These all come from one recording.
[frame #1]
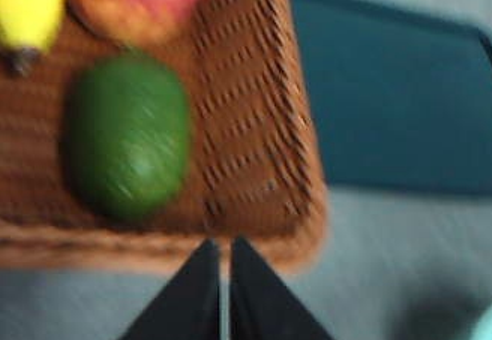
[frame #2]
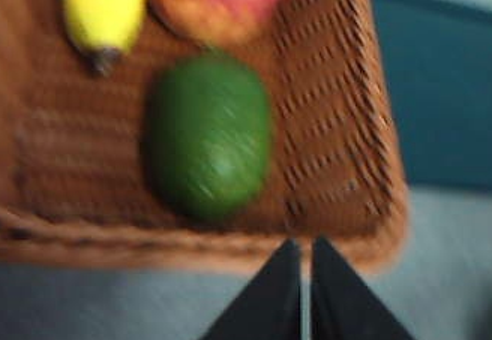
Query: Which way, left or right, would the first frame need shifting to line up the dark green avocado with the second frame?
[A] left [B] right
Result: B
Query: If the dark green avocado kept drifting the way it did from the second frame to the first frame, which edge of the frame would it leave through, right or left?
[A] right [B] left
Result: B
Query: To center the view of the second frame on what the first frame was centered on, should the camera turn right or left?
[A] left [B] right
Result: B
